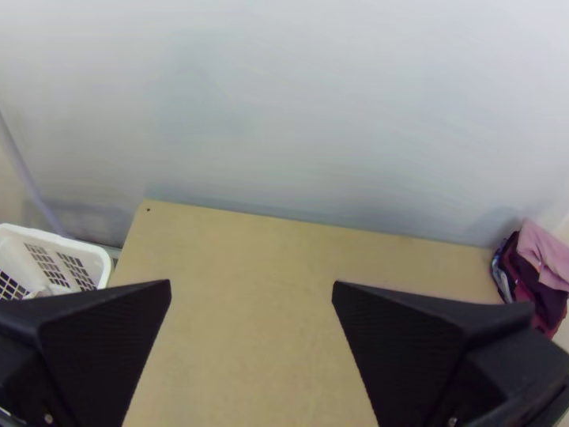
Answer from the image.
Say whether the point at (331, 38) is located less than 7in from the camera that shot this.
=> no
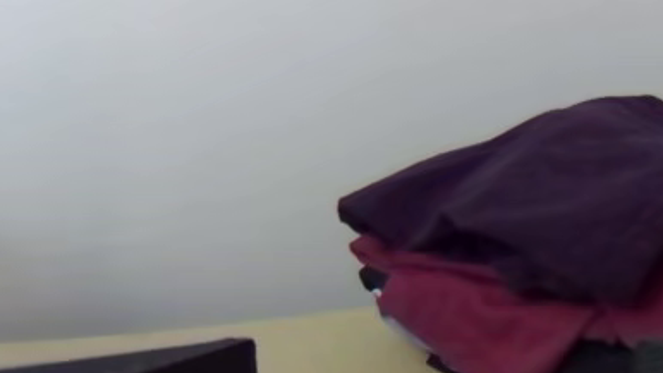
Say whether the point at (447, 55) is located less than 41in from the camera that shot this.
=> yes
